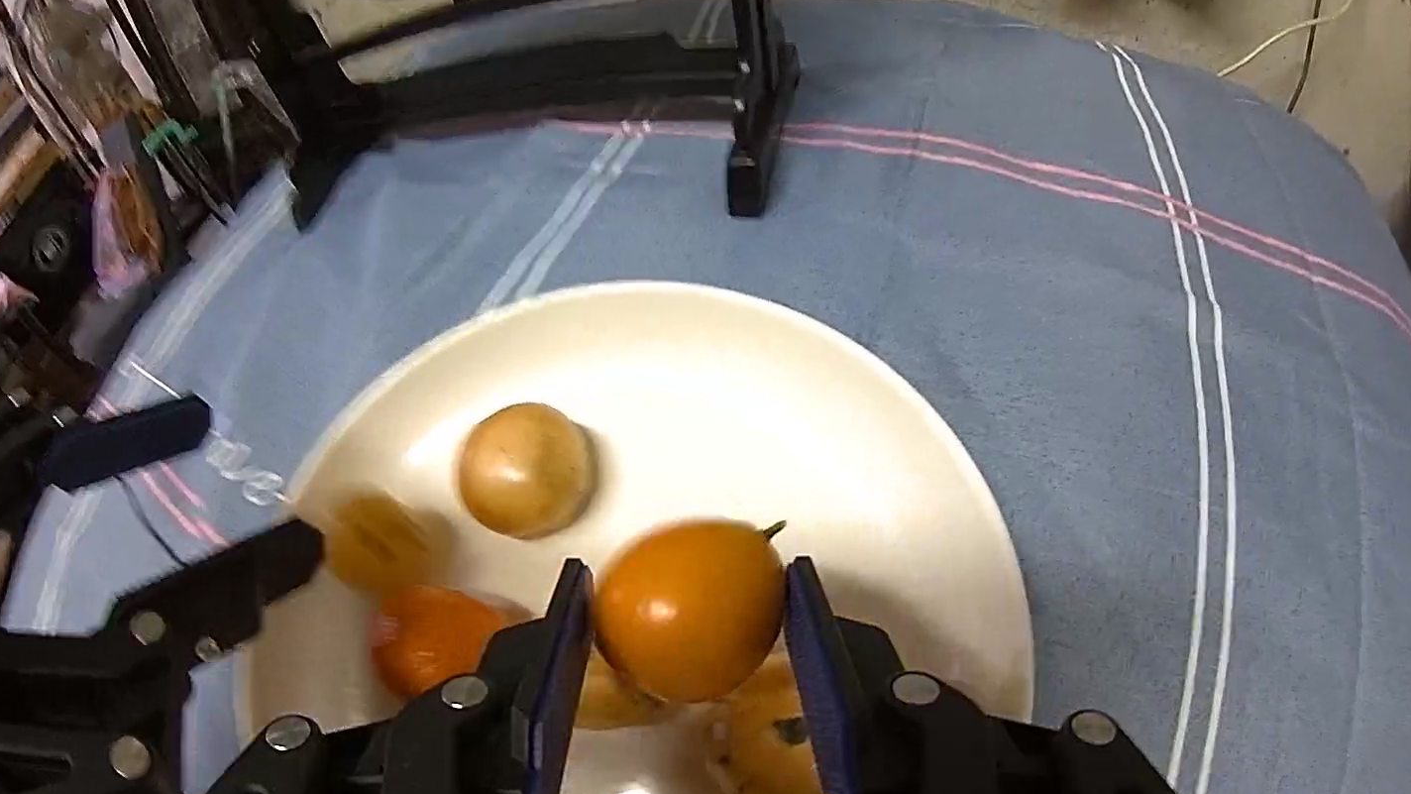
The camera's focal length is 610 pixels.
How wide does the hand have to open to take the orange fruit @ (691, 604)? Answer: Probably around 3.4 cm.
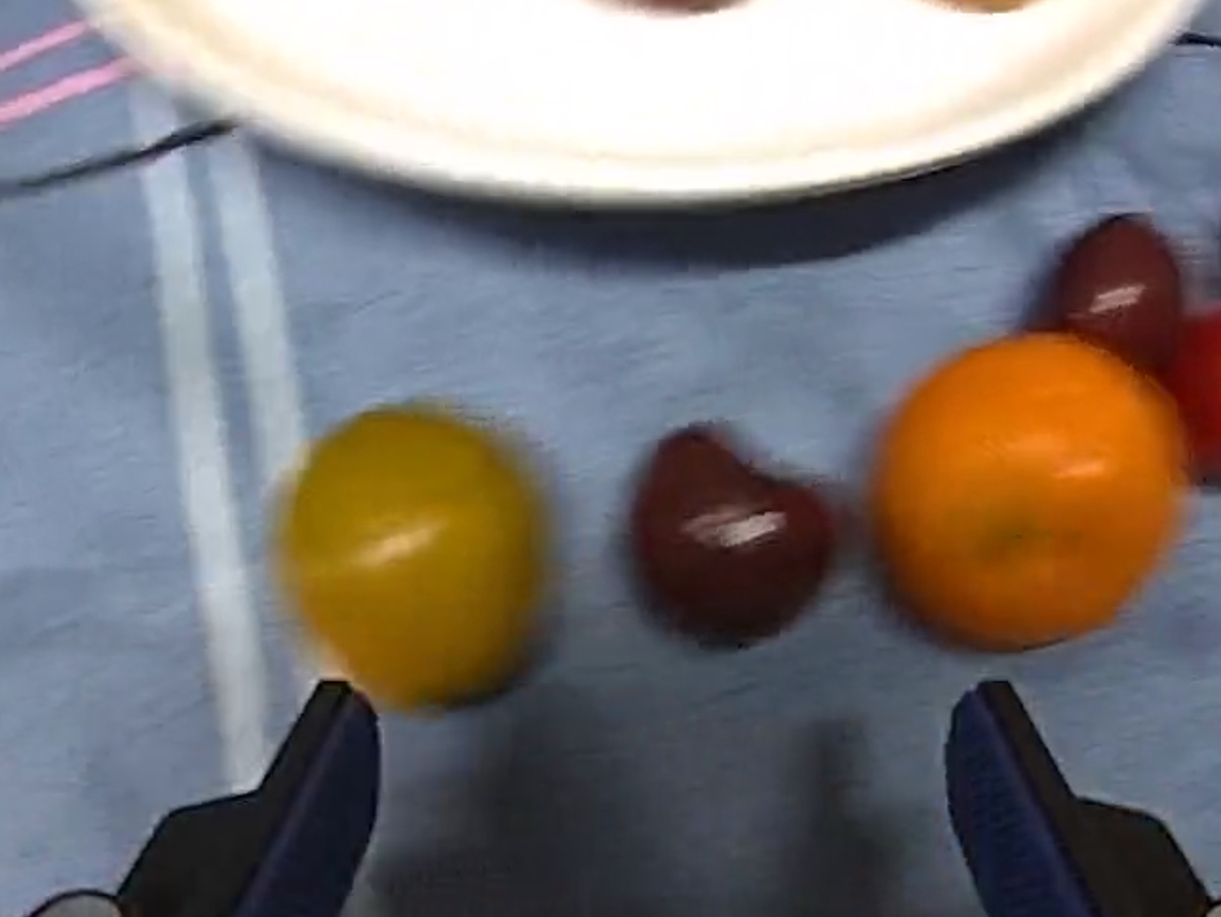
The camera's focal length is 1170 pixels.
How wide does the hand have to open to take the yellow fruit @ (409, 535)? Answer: Probably around 3.4 cm.
